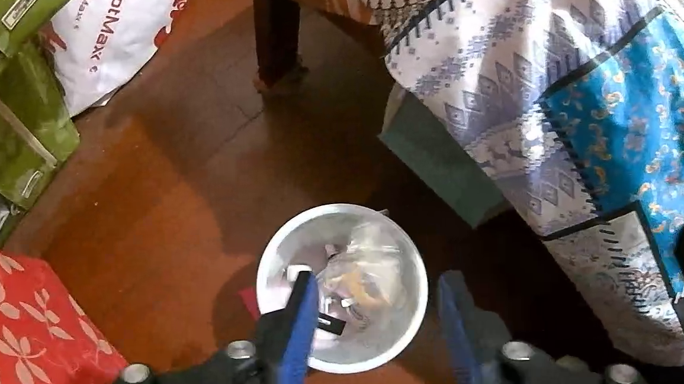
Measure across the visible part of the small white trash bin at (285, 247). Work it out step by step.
Real size ~ 18.7 cm
Edge pixels: (287, 221), (402, 351)
Apparent size = sqrt((402 - 287)**2 + (351 - 221)**2) = 174 px
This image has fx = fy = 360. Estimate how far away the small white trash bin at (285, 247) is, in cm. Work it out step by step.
Depth = focal length * real size / apparent size = 360 * 18.7 / 174 = 38.7 cm
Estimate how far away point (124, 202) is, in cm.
51.2
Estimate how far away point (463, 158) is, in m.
0.534
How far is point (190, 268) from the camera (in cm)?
51.2
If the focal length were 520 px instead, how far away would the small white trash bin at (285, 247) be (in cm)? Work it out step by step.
Depth = focal length * real size / apparent size = 520 * 18.7 / 174 = 55.9 cm
